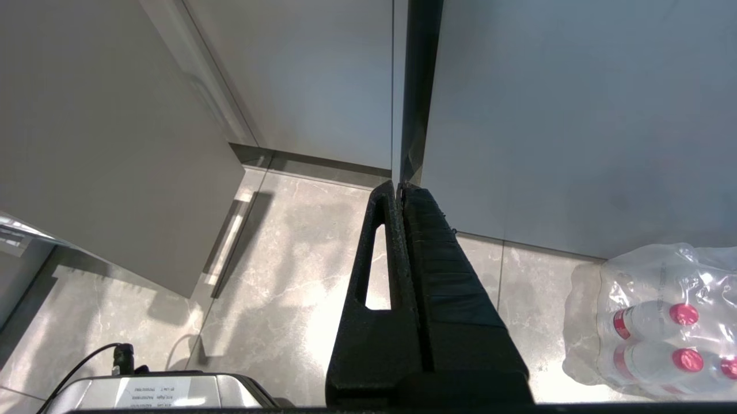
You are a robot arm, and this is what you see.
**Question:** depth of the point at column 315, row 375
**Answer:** Around 71.0 cm.

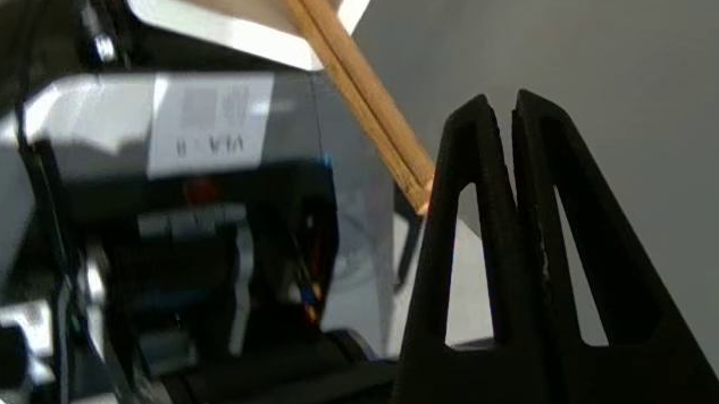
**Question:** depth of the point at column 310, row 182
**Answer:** Around 74.5 cm.

